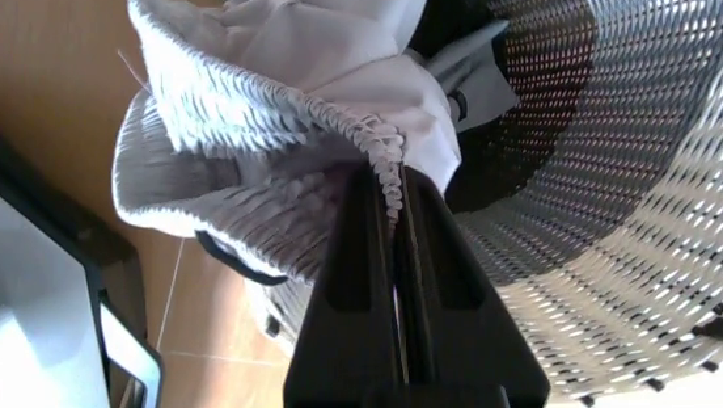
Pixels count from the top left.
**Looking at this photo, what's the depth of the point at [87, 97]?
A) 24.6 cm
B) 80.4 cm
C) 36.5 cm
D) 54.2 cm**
D

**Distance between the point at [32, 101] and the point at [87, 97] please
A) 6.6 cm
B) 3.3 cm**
A

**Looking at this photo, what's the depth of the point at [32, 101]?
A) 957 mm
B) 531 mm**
B

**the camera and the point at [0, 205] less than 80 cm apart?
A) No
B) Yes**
B

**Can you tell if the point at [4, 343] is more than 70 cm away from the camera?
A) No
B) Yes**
A

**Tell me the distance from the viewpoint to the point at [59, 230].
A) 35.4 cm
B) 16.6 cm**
A

